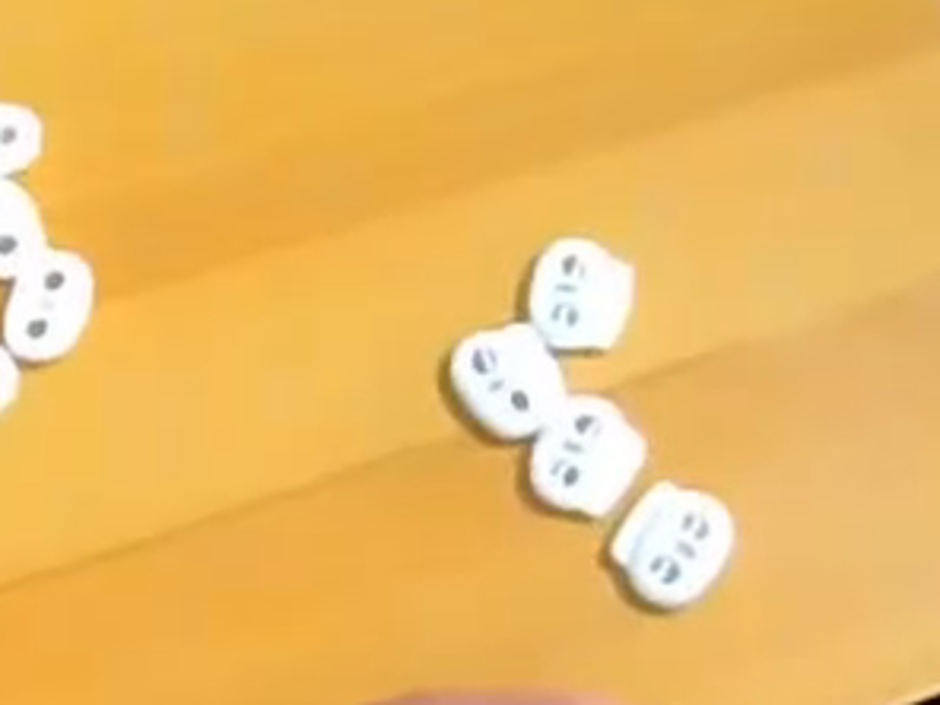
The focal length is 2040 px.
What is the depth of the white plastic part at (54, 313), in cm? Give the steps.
Edges: (48, 249), (47, 363)
Real size ≈ 2.3 cm
Size in the image = √((48 - 47)² + (363 - 249)²) = 114 px
Depth = focal length × real size / size in the image = 2040 × 2.3 / 114 = 41.2 cm
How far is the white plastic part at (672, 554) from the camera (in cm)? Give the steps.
Edges: (710, 493), (633, 600)
Real size ≈ 2.5 cm
Size in the image = √((710 - 633)² + (600 - 493)²) = 132 px
Depth = focal length × real size / size in the image = 2040 × 2.5 / 132 = 38.6 cm
